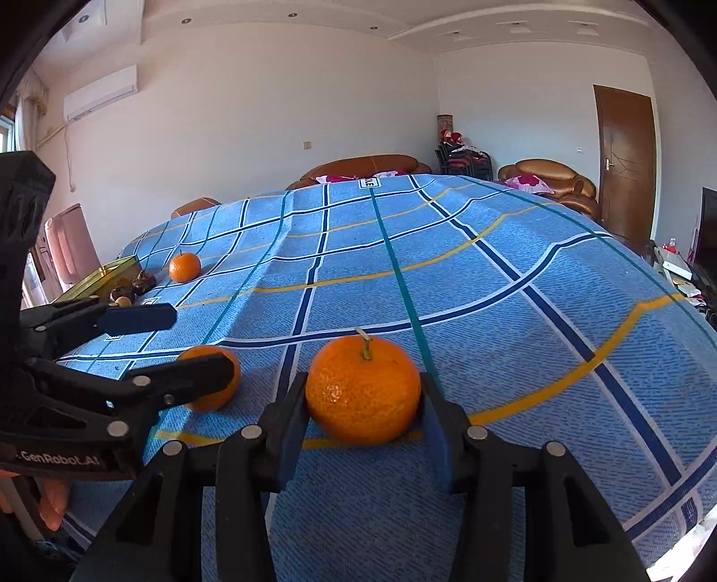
What's the z-distance of the point at <183, 310> from the camera in millimeters? Number only. 237
Please give distance of the point at <360, 348> from the point at <262, 387>. Measure in millimeters. Number only. 71
Along the camera's optical axis, how much farther is the table near <493, 291> than the stemmed orange near <364, 391> in millimeters? Number only. 79
Let me check the distance from the point at <189, 120> to the stemmed orange near <364, 391>. Measure in millimeters. Number only. 2929
please estimate depth for the point at <521, 144>
Measure in millimeters. Number only. 2877
